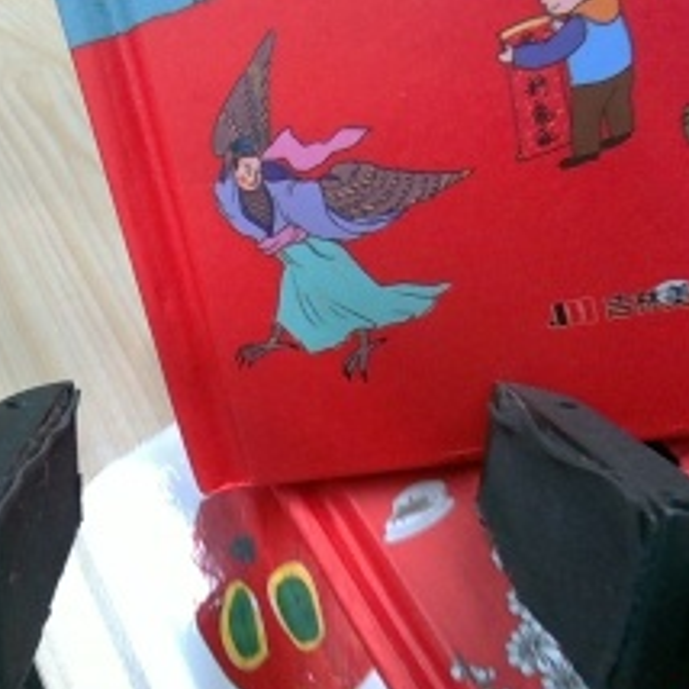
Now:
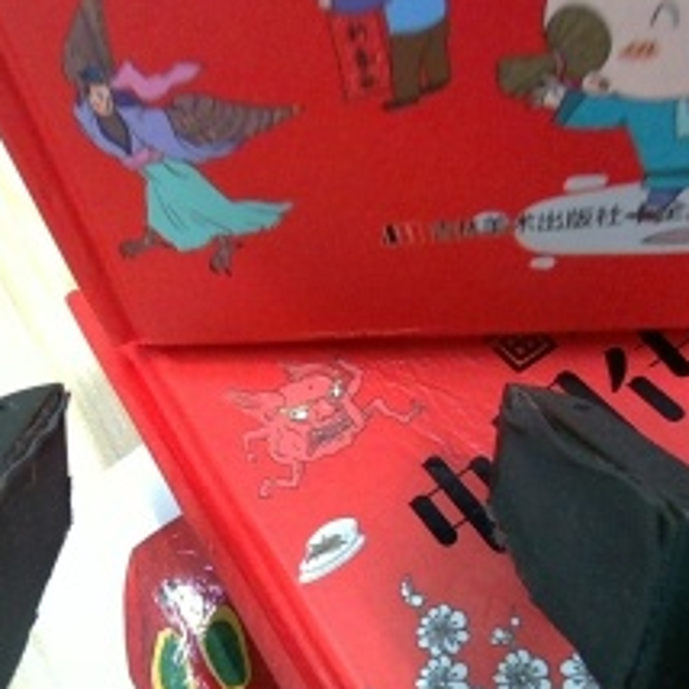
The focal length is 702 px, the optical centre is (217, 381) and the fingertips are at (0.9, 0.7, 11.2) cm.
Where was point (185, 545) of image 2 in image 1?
[257, 500]
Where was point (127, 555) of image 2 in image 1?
[196, 507]
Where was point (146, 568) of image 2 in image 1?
[216, 521]
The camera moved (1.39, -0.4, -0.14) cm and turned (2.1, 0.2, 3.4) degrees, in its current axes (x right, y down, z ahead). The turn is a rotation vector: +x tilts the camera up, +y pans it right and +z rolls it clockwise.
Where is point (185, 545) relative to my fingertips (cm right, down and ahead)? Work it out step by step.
In image 1: (257, 500)
Lens distortion: small
With the camera's turn undone = (257, 500) rotated by (-2.1, -0.2, -3.4) degrees = (263, 524)
Shift in x = 263 - 185 = 78 px
Pixels from centre = 263 - 217 = 46 px
Depth = (focal length × move right - pixels from centre × move ahead) / shift = (702 × 1.39 - 46 × (-0.14)) / 78 = (975.78 - (-6.44)) / 78 = 982.22 / 78 = 12.6 cm
Right of the camera = (x - centre x) × depth / focal length = (185 - 217) × 12.6 / 702 = -0.6 cm
Down from the camera = (y - centre y) × depth / focal length = (545 - 381) × 12.6 / 702 = 2.9 cm
From the fingertips = (right, down, depth) - fingertips = (-0.6, 2.9, 12.6) - (0.9, 0.7, 11.2) = (-1.5, 2.2, 1.4) cm
Between the fingers? no
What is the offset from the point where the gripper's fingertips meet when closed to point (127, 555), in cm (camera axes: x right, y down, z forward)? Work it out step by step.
In image 1: (196, 507)
Lens distortion: small
With the camera's turn undone = (196, 507) rotated by (-2.1, -0.2, -3.4) degrees = (202, 535)
Shift in x = 202 - 127 = 75 px
Pixels from centre = 202 - 217 = -15 px
Depth = (focal length × move right - pixels from centre × move ahead) / shift = (702 × 1.39 - (-15) × (-0.14)) / 75 = (975.78 - 2.1) / 75 = 973.68 / 75 = 13.0 cm
Right of the camera = (x - centre x) × depth / focal length = (127 - 217) × 13.0 / 702 = -1.7 cm
Down from the camera = (y - centre y) × depth / focal length = (555 - 381) × 13.0 / 702 = 3.2 cm
From the fingertips = (right, down, depth) - fingertips = (-1.7, 3.2, 13.0) - (0.9, 0.7, 11.2) = (-2.6, 2.5, 1.8) cm
Between the fingers? no
